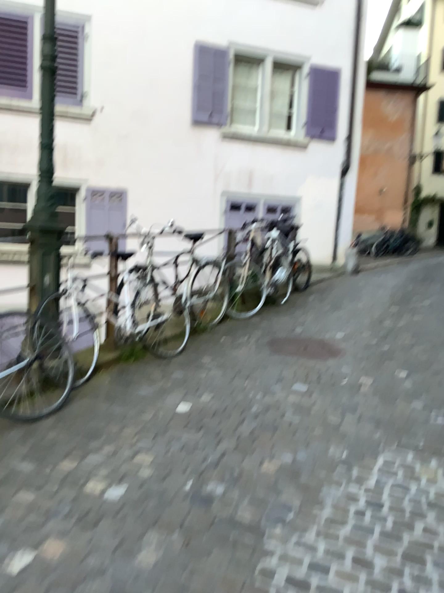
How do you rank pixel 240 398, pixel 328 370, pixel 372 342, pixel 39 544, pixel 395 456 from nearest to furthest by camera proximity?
pixel 39 544 < pixel 395 456 < pixel 240 398 < pixel 328 370 < pixel 372 342

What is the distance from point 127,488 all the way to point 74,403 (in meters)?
0.98

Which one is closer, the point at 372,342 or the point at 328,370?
the point at 328,370

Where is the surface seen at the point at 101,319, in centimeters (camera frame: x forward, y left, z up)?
(369, 90, -22)

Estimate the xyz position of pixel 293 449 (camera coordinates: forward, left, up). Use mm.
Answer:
(2602, -388, -851)

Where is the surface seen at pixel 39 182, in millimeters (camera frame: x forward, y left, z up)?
(3283, 1226, 720)

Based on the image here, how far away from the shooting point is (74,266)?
11.0ft

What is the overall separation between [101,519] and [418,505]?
1369 millimetres

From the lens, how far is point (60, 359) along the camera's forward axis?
129 inches

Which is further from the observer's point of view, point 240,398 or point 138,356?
point 138,356

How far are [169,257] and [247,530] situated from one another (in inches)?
110

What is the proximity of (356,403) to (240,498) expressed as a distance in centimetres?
137

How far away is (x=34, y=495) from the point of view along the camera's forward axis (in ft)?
6.88

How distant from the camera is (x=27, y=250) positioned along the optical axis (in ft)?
10.7

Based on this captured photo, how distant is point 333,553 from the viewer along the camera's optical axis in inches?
72.2

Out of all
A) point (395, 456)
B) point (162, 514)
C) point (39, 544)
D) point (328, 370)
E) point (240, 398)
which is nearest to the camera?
point (39, 544)

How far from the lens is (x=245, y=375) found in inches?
143

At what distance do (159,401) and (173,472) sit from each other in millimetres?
828

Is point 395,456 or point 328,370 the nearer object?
point 395,456

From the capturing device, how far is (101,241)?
3916mm

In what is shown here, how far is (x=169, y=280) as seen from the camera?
425cm

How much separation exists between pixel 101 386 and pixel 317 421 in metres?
1.43

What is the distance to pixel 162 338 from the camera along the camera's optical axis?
437 centimetres
